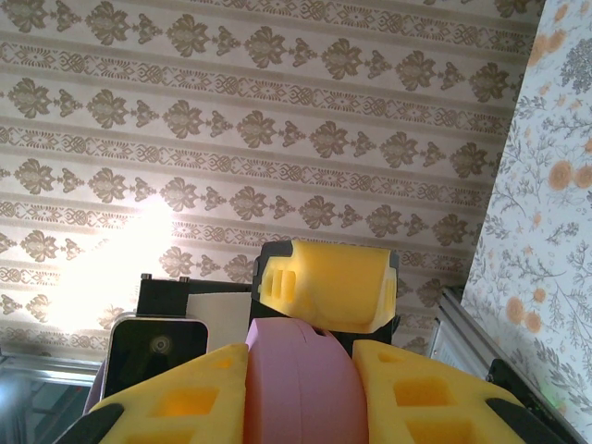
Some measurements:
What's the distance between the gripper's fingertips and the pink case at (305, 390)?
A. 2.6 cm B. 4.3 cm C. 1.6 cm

A

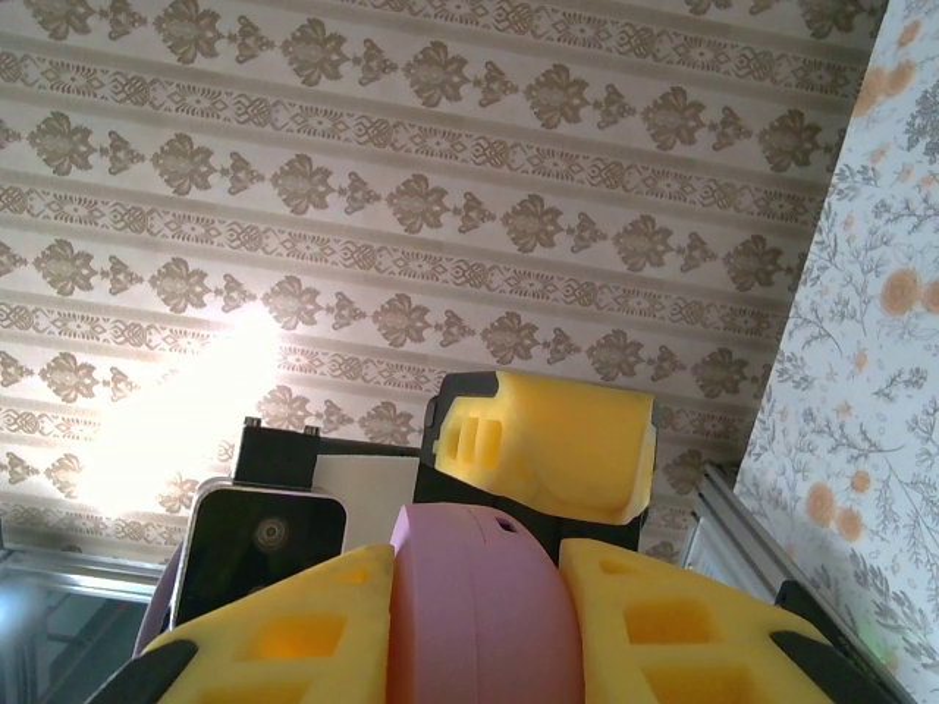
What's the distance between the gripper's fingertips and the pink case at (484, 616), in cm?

2.3 cm

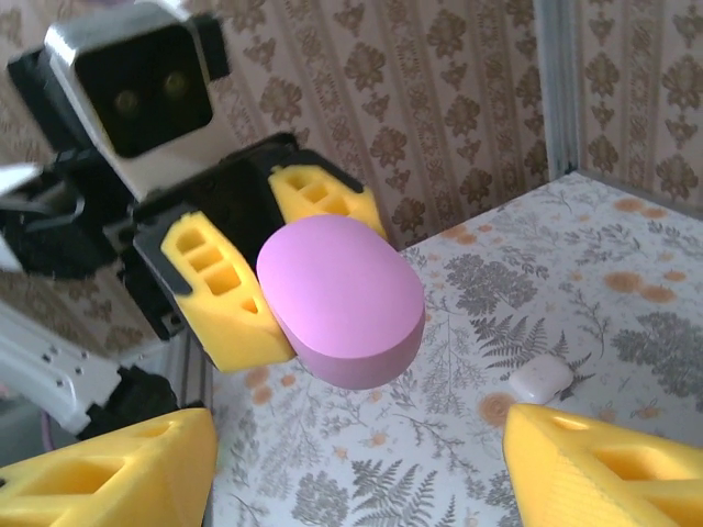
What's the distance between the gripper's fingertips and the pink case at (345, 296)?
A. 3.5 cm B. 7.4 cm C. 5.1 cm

A

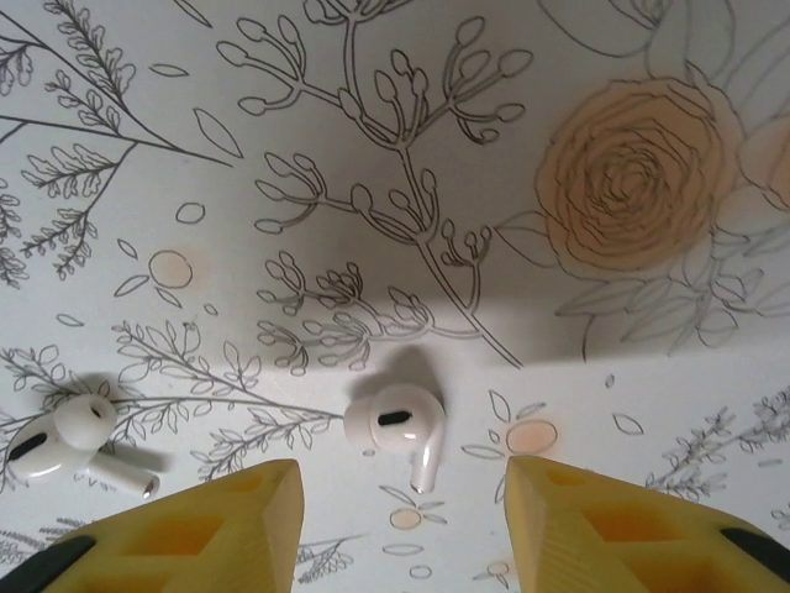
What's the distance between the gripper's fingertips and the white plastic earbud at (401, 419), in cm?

1.6 cm

